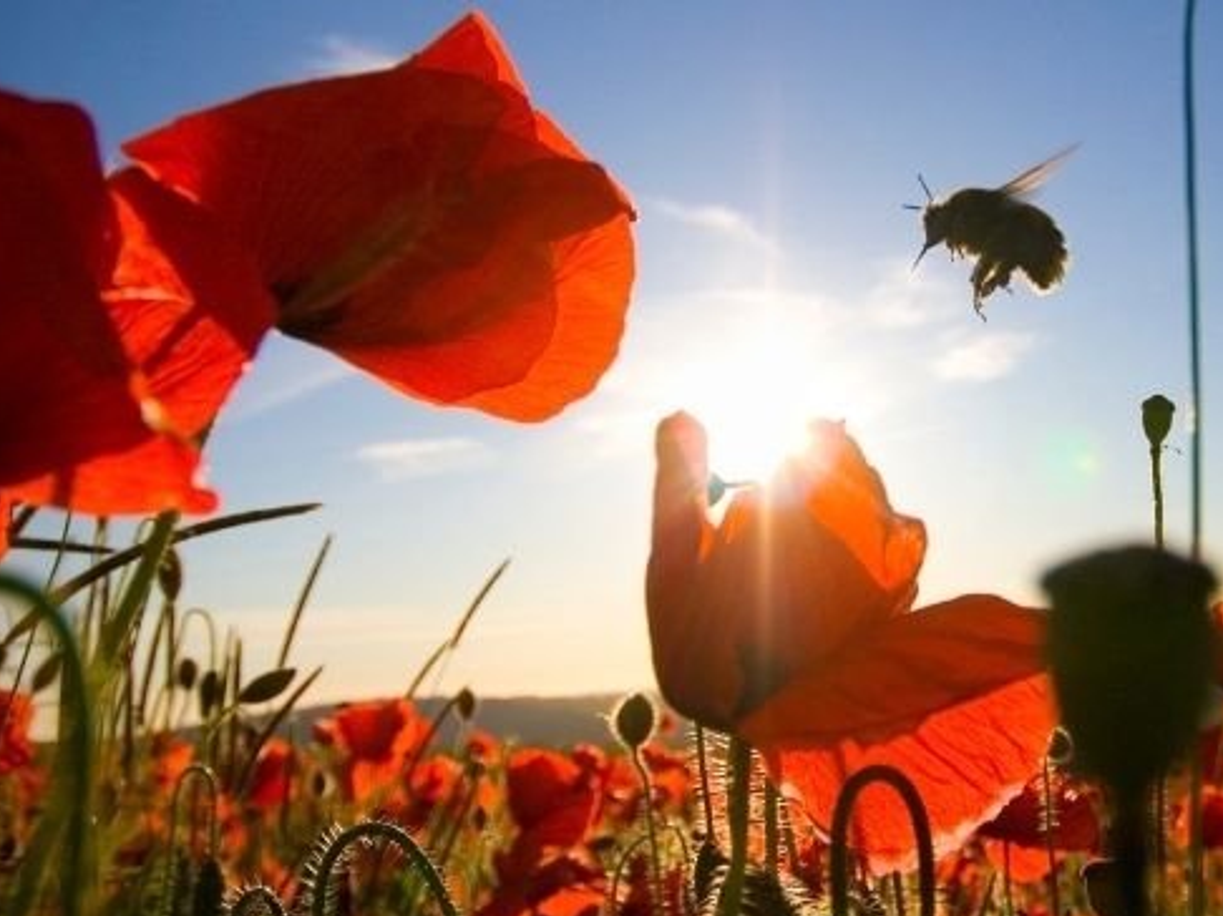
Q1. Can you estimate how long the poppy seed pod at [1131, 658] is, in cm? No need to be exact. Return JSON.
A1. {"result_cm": 2}

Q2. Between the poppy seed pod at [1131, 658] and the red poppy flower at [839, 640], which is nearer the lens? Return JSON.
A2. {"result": "poppy seed pod"}

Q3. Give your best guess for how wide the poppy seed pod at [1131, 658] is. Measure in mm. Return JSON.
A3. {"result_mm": 12}

